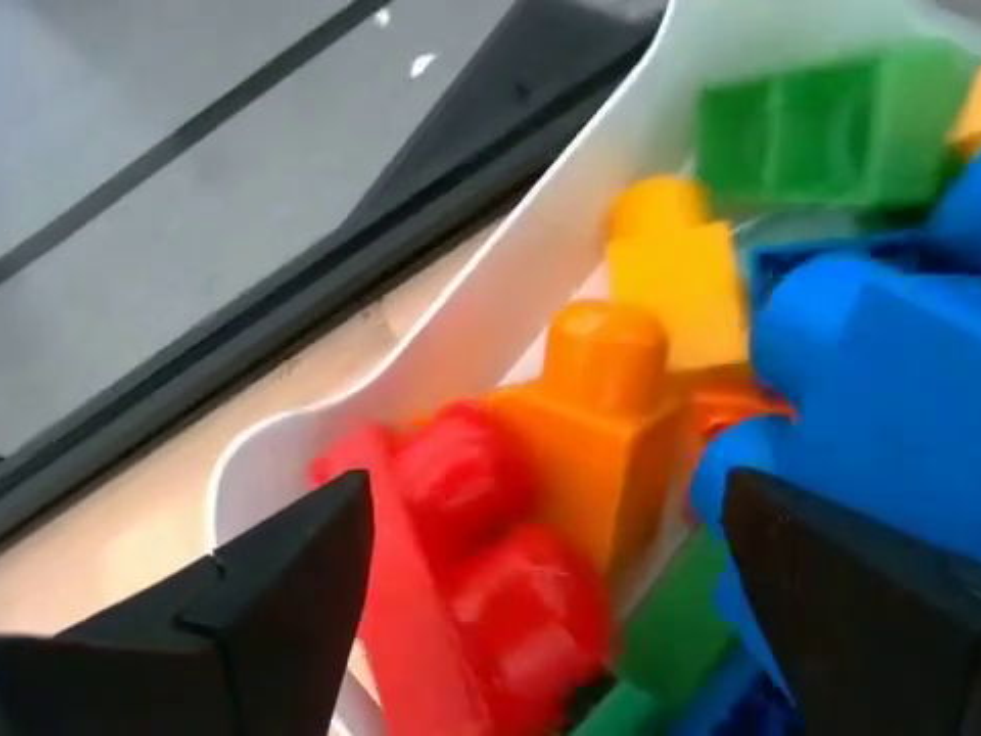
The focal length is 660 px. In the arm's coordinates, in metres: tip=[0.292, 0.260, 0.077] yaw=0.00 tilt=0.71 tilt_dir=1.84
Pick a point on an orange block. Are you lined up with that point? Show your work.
Orange block: at (612, 418)
Where the gripper would land if lowered vertically: (564, 510)
Gap right in the image ≈ 0.011 m
Gap up in the image ≈ 0.016 m
Image right, in the arm's axes = (cos(yaw), sin(yaw)) = (cos(0.00), sin(0.00)) = (1.000, 0.000)
Image up, in the arm's axes = (-sin(yaw), cos(yaw)) = (0.000, 1.000)
Move = gap right × image right + gap up × image up = 0.011 × (1.000, 0.000) + 0.016 × (0.000, 1.000) = (0.011, 0.016) m
Goal = tip + move = (0.292, 0.260) + (0.011, 0.016) = (0.303, 0.276) m
Length of the move = √(0.011² + 0.016²) = 0.019 m
Lined up (within 0.02 m)? 0.019 < 0.02, so yes
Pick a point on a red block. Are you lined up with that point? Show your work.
Red block: at (479, 540)
Where the gripper would land if lowered vertically: (564, 510)
Gap right in the image ≈ -0.016 m
Gap up in the image ≈ -0.006 m
Image right, in the arm's axes = (cos(yaw), sin(yaw)) = (cos(0.00), sin(0.00)) = (1.000, 0.000)
Image up, in the arm's axes = (-sin(yaw), cos(yaw)) = (0.000, 1.000)
Move = gap right × image right + gap up × image up = -0.016 × (1.000, 0.000) + (-0.006) × (0.000, 1.000) = (-0.016, -0.006) m
Goal = tip + move = (0.292, 0.260) + (-0.016, -0.006) = (0.276, 0.254) m
Length of the move = √((-0.016)² + (-0.006)²) = 0.017 m
Lined up (within 0.02 m)? 0.017 < 0.02, so yes
